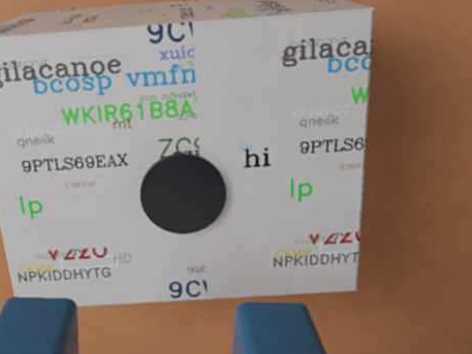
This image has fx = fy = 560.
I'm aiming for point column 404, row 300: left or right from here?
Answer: Right.
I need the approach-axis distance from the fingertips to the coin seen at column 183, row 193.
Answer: About 2.0 inches.
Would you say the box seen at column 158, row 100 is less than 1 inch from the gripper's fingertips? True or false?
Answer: False.
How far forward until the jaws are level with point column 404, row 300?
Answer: About 4.9 inches.
